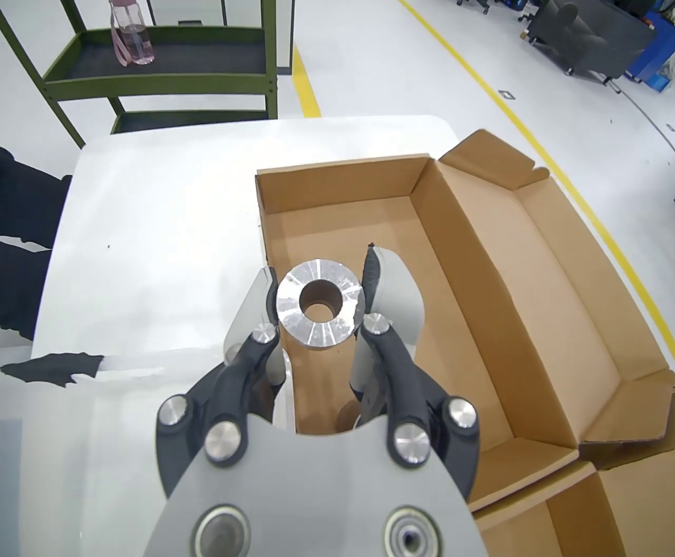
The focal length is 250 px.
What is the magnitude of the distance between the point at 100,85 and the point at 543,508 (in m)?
1.174

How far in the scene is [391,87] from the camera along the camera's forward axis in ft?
5.247

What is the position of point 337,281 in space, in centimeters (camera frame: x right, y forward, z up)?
(0.3, 11.5, -0.7)

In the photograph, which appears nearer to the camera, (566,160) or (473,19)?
(566,160)

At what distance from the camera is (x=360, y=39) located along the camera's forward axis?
1857 millimetres

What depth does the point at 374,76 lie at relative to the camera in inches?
64.16

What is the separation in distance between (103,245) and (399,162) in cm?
36.3

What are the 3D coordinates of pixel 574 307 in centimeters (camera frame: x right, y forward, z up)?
(31.5, 30.6, -5.4)

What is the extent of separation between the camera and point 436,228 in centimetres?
30.8

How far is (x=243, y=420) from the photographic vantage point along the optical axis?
61 mm

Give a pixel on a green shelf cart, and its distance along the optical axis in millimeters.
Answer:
[158, 54], 773 millimeters

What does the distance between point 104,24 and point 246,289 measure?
263.1 centimetres

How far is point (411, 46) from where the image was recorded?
1.927 meters

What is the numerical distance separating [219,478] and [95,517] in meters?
0.270

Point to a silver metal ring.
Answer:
(320,302)

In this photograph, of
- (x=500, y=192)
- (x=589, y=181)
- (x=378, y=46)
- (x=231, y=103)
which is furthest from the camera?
(x=378, y=46)

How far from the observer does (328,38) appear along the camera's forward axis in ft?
5.918

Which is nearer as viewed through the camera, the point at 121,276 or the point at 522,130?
the point at 121,276

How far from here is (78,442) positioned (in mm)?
199
